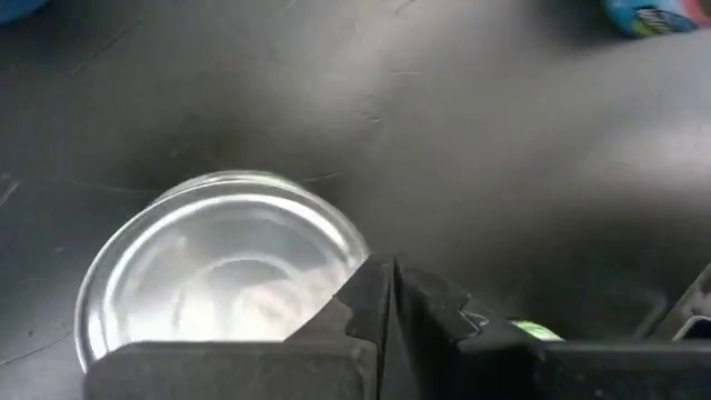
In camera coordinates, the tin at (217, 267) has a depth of 12.8 cm.
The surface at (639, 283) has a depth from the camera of 21.8 cm.
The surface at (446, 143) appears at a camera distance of 15.3 cm.
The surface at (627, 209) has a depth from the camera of 20.0 cm.
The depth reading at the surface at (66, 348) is 12.4 cm.
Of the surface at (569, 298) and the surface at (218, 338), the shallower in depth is the surface at (218, 338).
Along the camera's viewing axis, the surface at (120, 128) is 11.4 cm out.
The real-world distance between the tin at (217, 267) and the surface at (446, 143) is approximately 10.3 cm.
